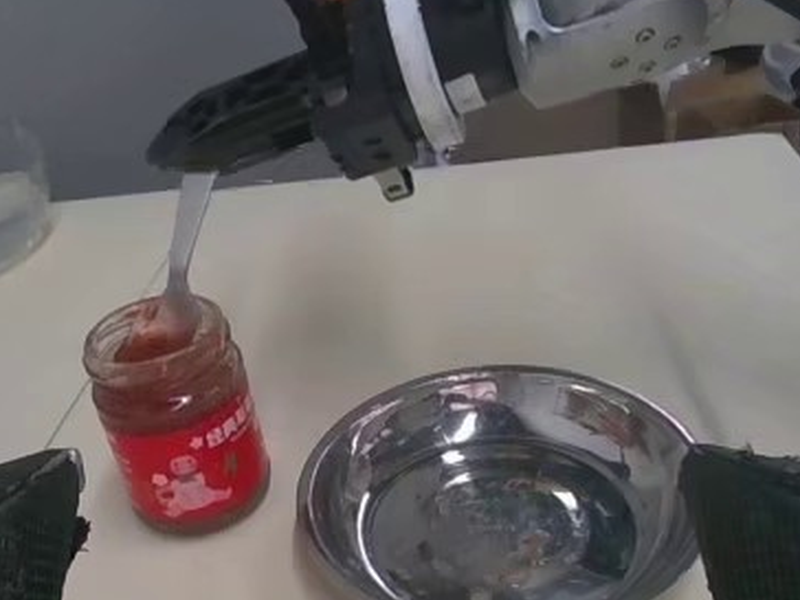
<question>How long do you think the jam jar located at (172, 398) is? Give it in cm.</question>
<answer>8.9 cm</answer>
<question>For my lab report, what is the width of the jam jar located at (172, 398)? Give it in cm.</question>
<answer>5.2 cm</answer>
